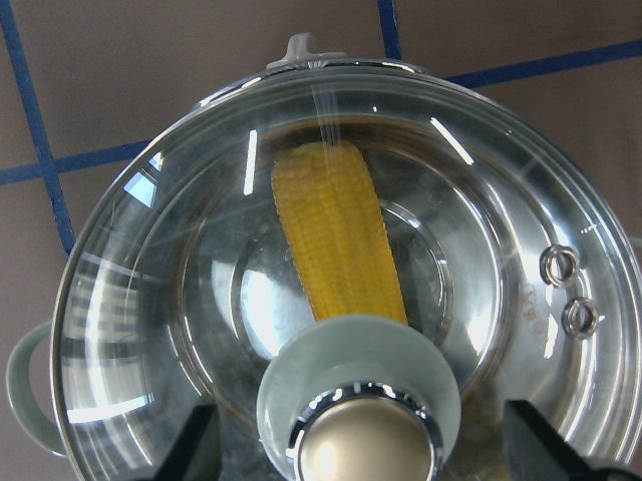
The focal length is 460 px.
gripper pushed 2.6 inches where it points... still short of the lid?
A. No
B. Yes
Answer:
B
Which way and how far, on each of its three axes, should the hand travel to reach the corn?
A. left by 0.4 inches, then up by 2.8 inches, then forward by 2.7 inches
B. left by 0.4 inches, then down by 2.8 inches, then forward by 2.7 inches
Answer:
A
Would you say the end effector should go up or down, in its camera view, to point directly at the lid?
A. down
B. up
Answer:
B
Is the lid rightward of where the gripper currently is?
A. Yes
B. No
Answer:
B
